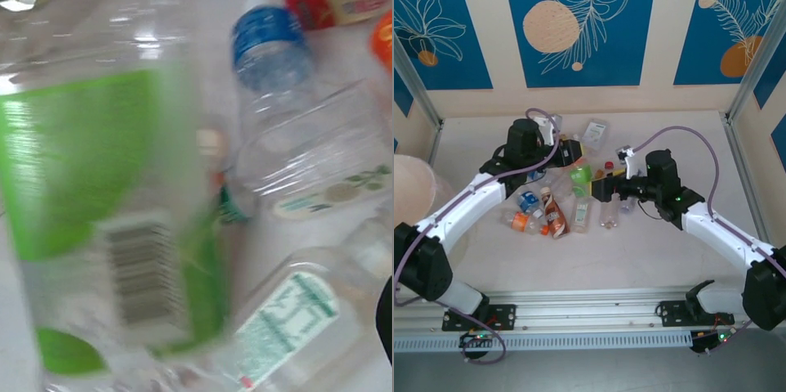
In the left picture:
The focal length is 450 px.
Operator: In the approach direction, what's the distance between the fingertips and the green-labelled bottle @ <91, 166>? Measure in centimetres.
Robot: 1.9 cm
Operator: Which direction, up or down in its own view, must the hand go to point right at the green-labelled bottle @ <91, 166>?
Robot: up
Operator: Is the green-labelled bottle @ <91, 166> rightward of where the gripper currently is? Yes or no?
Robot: no
